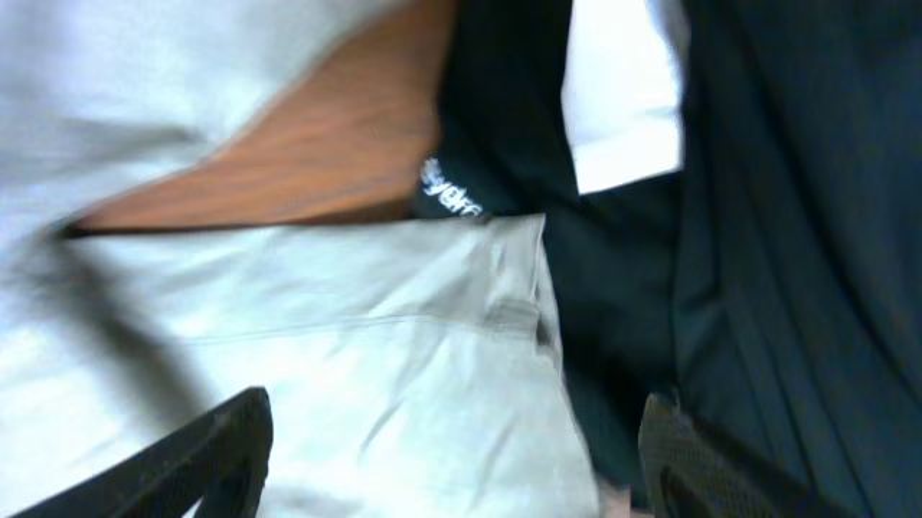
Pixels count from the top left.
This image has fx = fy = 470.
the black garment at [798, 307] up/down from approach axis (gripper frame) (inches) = down 1.1
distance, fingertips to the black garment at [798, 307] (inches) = 6.8
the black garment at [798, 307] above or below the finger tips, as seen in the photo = above
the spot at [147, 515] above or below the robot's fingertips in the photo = below
